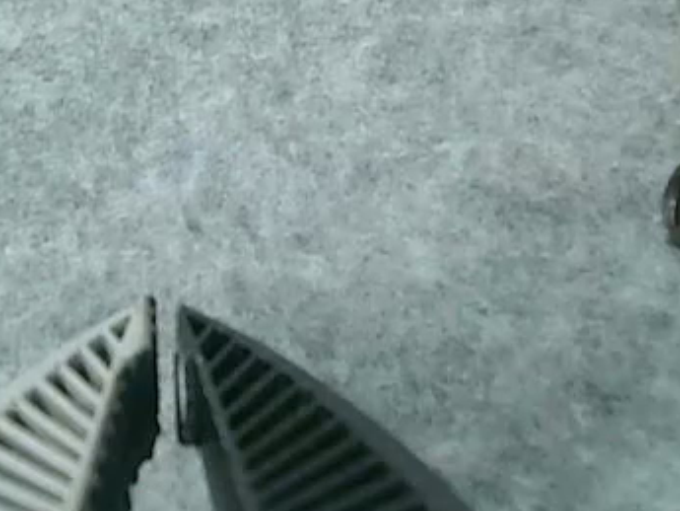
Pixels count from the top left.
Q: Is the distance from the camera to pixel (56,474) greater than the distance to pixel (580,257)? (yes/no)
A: No
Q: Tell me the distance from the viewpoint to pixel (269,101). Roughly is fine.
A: 0.20 meters
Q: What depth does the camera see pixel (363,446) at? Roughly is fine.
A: 0.10 meters
